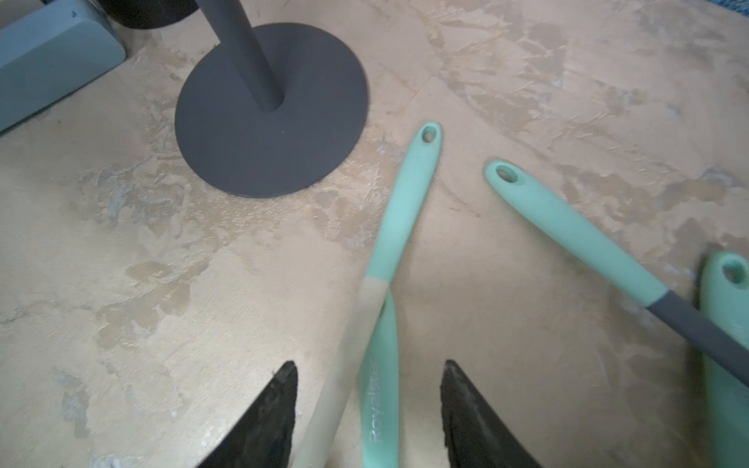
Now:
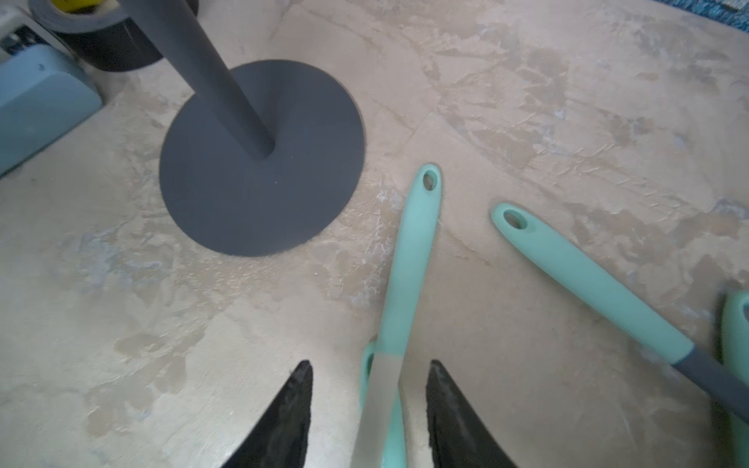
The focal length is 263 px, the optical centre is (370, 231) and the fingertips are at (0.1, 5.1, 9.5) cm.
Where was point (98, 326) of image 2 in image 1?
[111, 252]
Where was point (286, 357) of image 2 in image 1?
[283, 289]
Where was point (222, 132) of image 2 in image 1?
[235, 85]
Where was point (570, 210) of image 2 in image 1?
[561, 170]
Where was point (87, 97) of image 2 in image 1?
[113, 47]
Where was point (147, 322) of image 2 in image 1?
[157, 252]
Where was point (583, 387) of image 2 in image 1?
[563, 332]
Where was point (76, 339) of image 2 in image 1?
[91, 263]
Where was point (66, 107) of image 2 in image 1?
[92, 56]
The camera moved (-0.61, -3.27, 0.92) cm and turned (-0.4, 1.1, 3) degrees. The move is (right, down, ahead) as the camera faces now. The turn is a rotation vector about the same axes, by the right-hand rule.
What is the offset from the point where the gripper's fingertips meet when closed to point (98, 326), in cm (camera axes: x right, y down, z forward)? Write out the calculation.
Same point in image 1: (111, 252)
Lens distortion: small, but non-square pixels can throw off triangulation
Estimated depth ≈ 15.8 cm
Right of the camera ≈ -16.4 cm
Down from the camera ≈ 5.3 cm
From the fingertips = (right, down, depth) - fingertips = (-16.4, 5.3, 15.8) - (0.1, 5.1, 9.5) = (-16.5, 0.2, 6.3) cm
Is that point where the fingertips would close? no
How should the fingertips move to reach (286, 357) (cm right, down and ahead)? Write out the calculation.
Same point in image 1: (283, 289)
Lens distortion: small
With the camera's turn undone = (283, 289) rotated by (0.4, -1.1, -3) degrees = (281, 292)
Parallax in y = 292 - 357 = -65 px
Pixels from centre = 292 - 231 = 61 px
Depth = (focal length · move down - pixels from centre · move ahead) / parallax = (263 · (-3.27) - 61 · 0.92) / (-65) = (-860.01 - 56.12) / (-65) = -916.13 / (-65) = 14.1 cm
Right of the camera ≈ -4.5 cm
Down from the camera ≈ 6.3 cm
From the fingertips = (right, down, depth) - fingertips = (-4.5, 6.3, 14.1) - (0.1, 5.1, 9.5) = (-4.6, 1.2, 4.6) cm
Is that point where the fingertips would close? no
